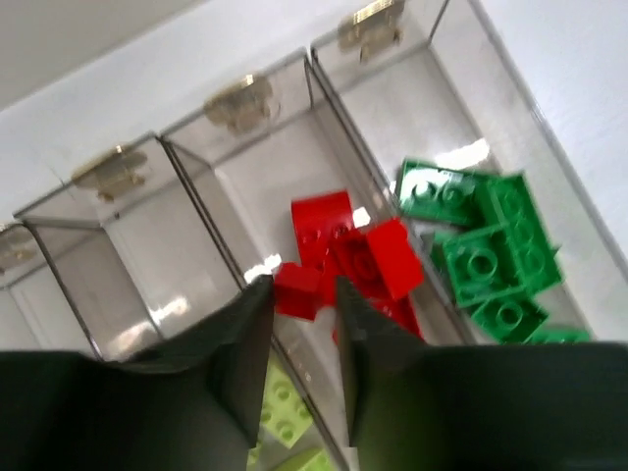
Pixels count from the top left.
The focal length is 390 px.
> distance camera the small red brick at [295, 292]
Measure in centimetres.
It's roughly 15.3cm from the lens.
